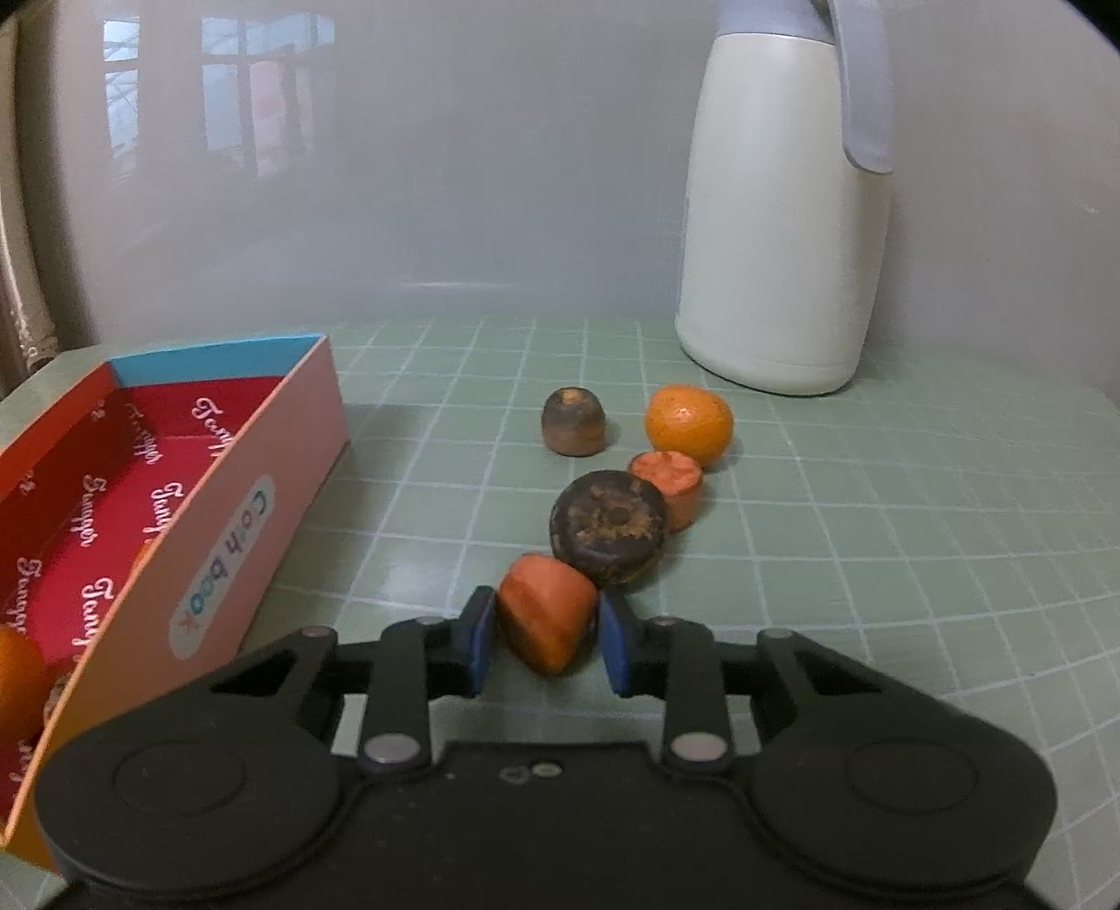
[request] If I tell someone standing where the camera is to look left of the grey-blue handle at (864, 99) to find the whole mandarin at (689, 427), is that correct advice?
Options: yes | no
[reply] yes
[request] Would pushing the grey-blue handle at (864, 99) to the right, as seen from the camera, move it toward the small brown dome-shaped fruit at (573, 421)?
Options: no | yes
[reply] no
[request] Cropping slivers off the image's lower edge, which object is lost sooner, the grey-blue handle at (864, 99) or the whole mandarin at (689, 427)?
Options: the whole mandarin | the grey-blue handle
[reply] the whole mandarin
